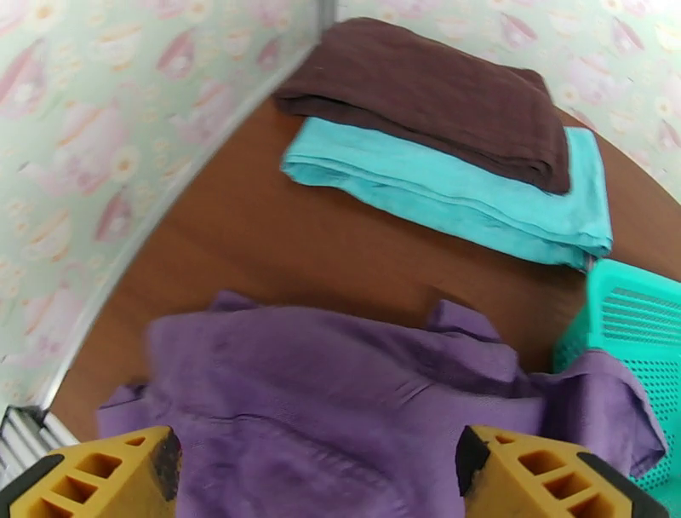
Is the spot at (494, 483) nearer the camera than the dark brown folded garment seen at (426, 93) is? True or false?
true
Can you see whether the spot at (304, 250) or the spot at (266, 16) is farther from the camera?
the spot at (266, 16)
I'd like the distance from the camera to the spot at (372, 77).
13.8 inches
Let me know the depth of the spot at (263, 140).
14.8 inches
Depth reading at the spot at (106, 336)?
11.1 inches
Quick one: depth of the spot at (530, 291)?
12.1 inches
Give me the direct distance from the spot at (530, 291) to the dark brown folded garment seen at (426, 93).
9.3 inches
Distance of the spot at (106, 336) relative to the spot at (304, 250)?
8.0 inches
